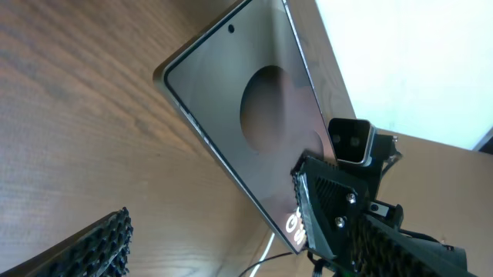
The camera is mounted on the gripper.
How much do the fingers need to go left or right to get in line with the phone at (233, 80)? 0.6cm to the left
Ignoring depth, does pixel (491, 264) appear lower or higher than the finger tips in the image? lower
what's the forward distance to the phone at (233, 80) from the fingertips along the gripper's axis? about 3.9cm
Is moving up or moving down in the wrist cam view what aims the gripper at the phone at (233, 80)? up
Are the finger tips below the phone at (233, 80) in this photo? yes
